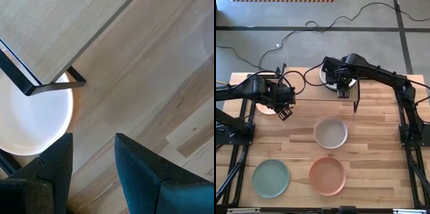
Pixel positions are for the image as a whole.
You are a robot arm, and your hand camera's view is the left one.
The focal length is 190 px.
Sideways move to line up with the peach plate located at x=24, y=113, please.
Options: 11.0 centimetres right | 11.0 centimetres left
11.0 centimetres left
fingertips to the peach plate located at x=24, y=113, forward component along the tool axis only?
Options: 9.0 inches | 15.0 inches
9.0 inches
